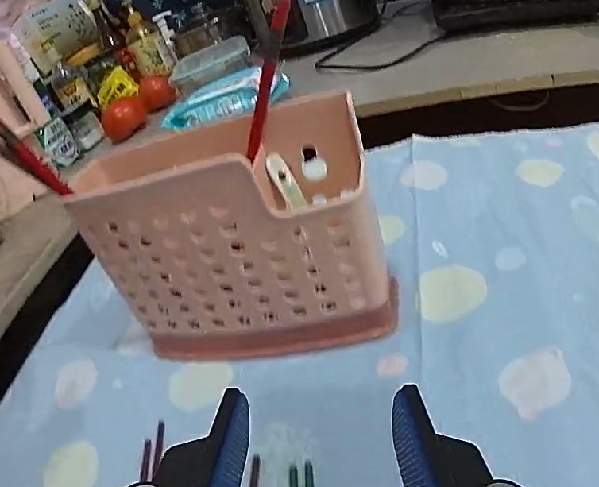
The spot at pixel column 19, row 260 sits 20.4 in from the camera.
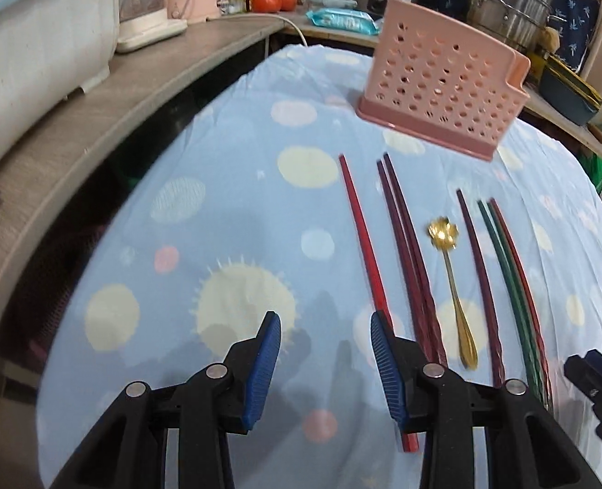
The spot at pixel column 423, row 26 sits 7.4 in from the camera.
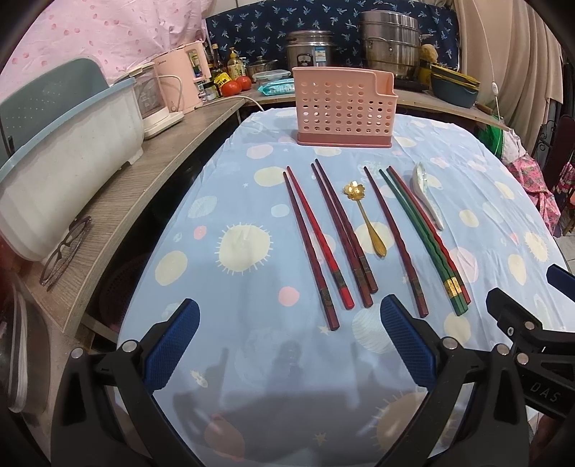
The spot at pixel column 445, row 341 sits 2.5 in from the camera.
